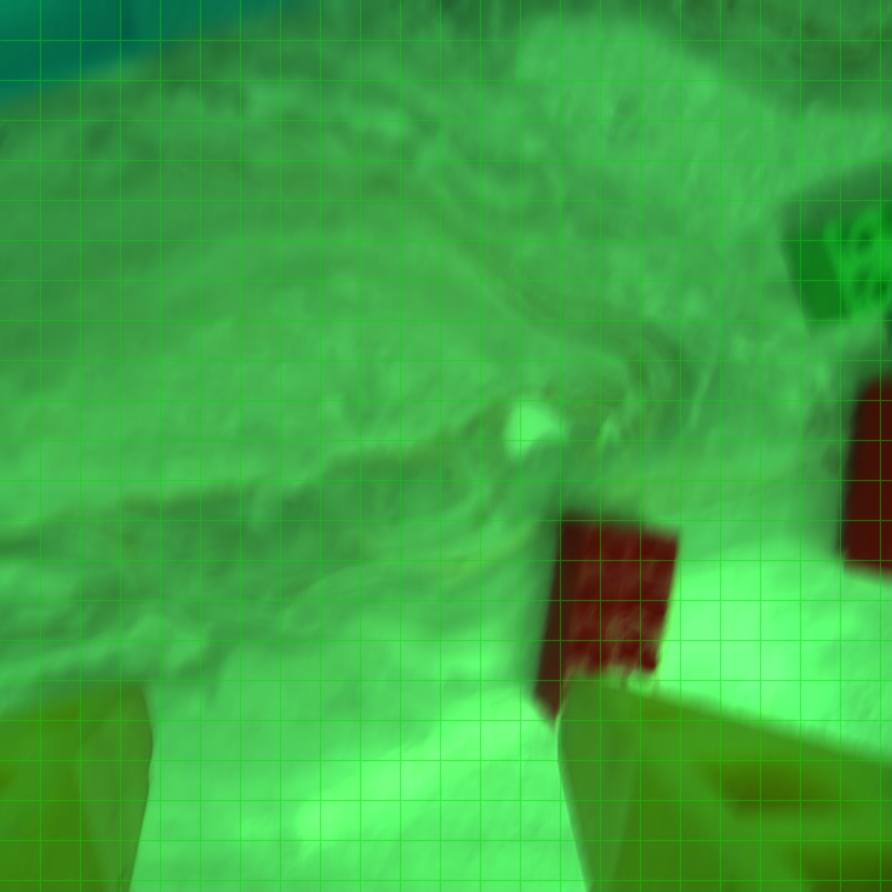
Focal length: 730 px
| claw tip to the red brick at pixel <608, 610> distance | 0.152 m. |
